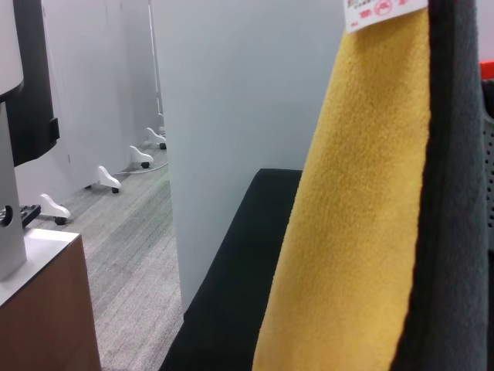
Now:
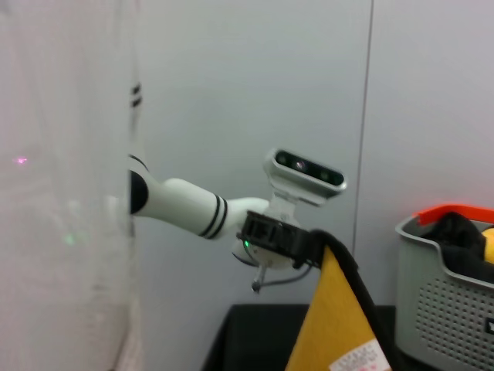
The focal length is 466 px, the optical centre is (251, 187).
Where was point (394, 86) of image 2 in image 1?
out of view
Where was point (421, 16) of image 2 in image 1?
out of view
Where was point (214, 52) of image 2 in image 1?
out of view
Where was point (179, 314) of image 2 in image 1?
[208, 179]
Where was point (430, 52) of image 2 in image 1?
out of view
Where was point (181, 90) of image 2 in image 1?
out of view
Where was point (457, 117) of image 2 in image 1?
out of view
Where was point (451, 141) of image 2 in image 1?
out of view
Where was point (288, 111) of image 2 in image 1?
out of view
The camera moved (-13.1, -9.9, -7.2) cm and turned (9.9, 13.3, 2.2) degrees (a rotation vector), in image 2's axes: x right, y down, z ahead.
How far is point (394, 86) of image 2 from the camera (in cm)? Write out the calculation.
In image 1: out of view, so can't triangulate
Estimated depth ≈ 76.6 cm
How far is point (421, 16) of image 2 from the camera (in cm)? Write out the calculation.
In image 1: out of view, so can't triangulate
Estimated depth ≈ 73.7 cm
